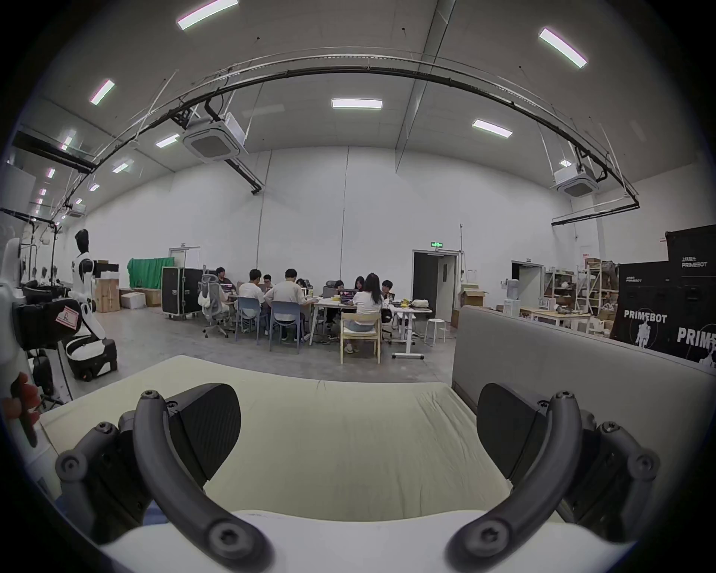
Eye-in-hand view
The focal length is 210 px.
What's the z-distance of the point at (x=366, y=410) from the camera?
0.93 m

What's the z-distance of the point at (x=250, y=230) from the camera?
5.96 m

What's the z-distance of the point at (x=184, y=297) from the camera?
4.09 m

